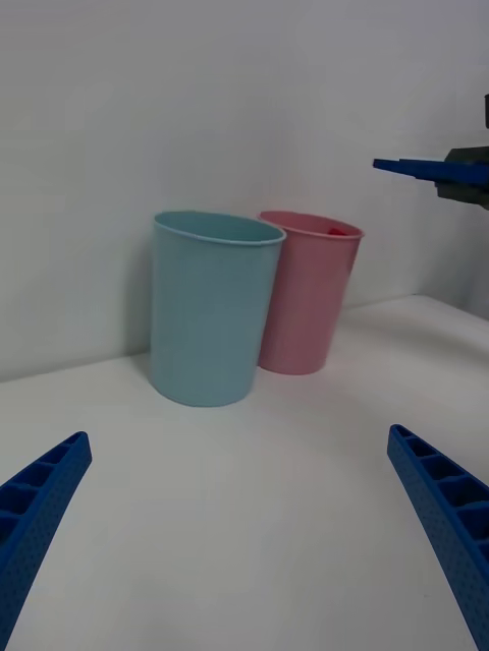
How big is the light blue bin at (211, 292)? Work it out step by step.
Physical span ~ 26.5 cm
Opposite edges: (203, 405), (221, 215)
Span in pixels = sqrt((221 - 203)**2 + (405 - 215)**2) = 191 px
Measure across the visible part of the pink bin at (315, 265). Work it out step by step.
Physical span ~ 25.8 cm
Opposite edges: (310, 372), (311, 215)
Span in pixels = sqrt((311 - 310)**2 + (372 - 215)**2) = 157 px
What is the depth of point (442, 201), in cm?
95.6
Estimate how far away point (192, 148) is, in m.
0.543
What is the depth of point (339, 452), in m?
0.460
